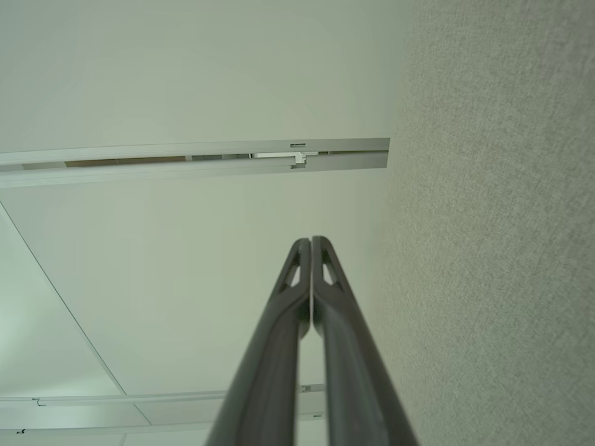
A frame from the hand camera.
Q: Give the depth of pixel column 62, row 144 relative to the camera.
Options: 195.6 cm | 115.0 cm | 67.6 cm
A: 67.6 cm
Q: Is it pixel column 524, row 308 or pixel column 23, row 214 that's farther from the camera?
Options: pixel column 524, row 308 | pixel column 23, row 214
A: pixel column 23, row 214
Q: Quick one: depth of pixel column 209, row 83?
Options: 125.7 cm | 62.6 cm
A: 62.6 cm
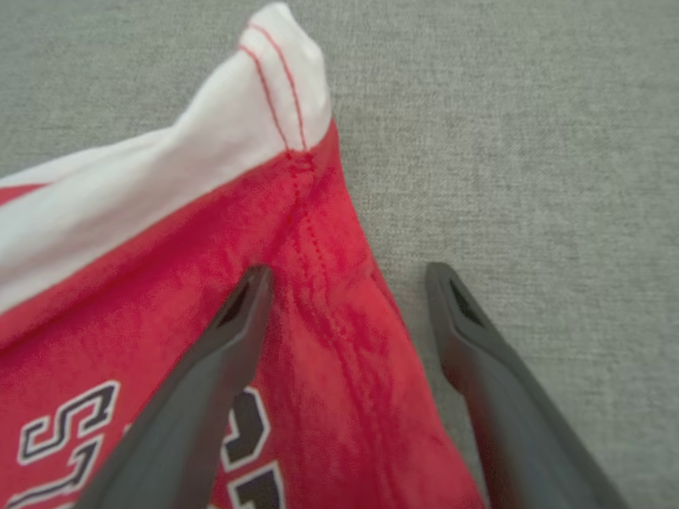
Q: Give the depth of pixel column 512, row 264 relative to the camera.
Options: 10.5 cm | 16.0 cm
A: 10.5 cm
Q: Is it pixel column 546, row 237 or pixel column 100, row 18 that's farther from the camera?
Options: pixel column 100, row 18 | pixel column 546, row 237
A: pixel column 100, row 18
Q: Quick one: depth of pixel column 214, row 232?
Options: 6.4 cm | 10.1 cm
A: 10.1 cm
